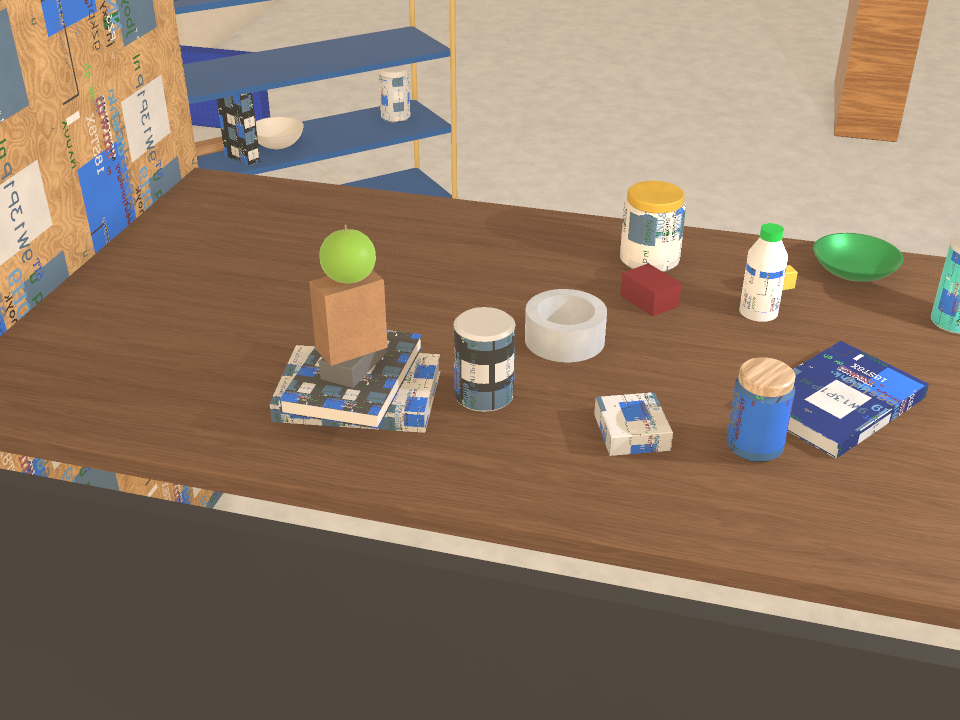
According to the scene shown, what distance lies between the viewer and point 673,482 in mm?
1255

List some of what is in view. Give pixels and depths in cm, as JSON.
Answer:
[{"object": "bottle", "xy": [764, 275], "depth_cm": 149.9}]

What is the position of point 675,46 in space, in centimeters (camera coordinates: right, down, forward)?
(80.9, -129.8, 461.3)

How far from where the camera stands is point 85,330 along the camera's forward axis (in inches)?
59.72

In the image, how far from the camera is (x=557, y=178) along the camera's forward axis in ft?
11.610

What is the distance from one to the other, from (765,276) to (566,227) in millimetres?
381

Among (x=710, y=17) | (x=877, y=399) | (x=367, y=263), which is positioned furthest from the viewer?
(x=710, y=17)

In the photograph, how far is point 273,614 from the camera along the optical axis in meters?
1.070

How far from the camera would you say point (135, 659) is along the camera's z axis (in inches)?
46.05

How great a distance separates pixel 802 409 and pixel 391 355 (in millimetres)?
502

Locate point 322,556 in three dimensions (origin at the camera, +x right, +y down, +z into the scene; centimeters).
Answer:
(-14.2, 17.8, 100.7)

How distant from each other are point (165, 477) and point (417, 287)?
1.598ft

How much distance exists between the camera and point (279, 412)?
1337 mm

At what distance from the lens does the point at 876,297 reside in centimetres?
159.4

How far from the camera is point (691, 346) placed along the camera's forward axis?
1.487m

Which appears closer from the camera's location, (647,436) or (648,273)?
(647,436)

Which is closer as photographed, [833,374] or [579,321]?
[833,374]

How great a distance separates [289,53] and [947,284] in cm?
174.8
